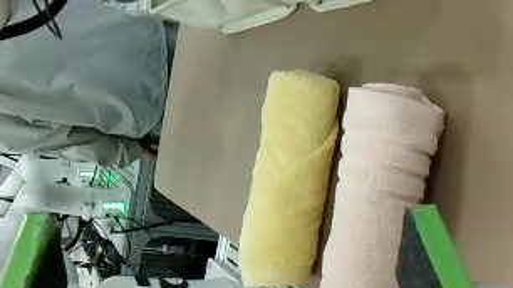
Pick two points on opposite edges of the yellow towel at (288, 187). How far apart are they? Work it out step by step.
Physical size ~ 21.7 cm
Opposite edges: (271, 286), (308, 73)
Apparent size = sqrt((308 - 271)**2 + (286 - 73)**2) = 216 px
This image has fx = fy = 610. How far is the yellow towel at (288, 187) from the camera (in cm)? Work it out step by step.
Distance from the camera = focal length * physical size / apparent size = 610 * 21.7 / 216 = 61.3 cm
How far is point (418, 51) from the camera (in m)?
0.530
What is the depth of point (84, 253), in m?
2.625
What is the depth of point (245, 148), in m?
0.848
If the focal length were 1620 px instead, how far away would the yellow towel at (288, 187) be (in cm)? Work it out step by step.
Distance from the camera = focal length * physical size / apparent size = 1620 * 21.7 / 216 = 162.8 cm
